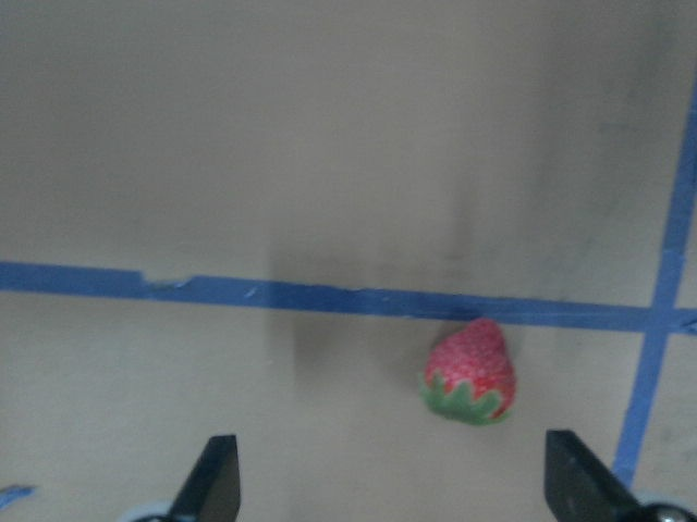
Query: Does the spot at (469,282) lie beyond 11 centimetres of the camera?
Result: yep
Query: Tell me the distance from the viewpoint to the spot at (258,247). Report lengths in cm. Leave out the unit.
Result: 17.3
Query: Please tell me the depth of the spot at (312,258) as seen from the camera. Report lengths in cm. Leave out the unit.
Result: 17.5
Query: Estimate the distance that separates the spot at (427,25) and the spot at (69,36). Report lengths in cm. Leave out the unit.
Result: 11.4
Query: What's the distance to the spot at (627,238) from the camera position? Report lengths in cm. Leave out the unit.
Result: 18.5
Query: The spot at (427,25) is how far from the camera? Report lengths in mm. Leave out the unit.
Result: 166
